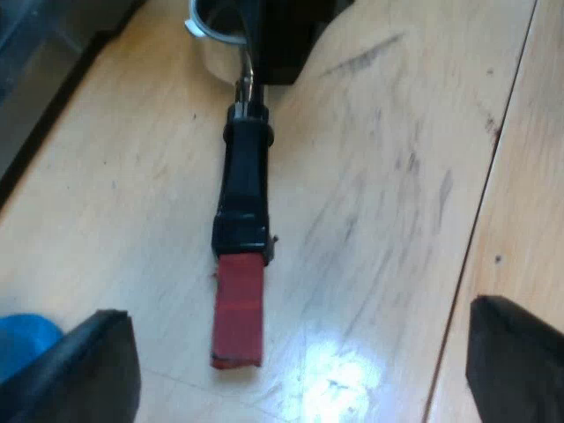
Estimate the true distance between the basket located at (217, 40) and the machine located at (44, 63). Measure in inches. 3.8 in.
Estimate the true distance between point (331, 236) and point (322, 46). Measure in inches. 5.3 in.
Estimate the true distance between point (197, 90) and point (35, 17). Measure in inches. 3.7 in.
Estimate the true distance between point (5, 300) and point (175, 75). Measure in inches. 6.4 in.
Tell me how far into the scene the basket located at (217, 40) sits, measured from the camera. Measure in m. 0.274 m.
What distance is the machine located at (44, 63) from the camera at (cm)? 28.9 cm.
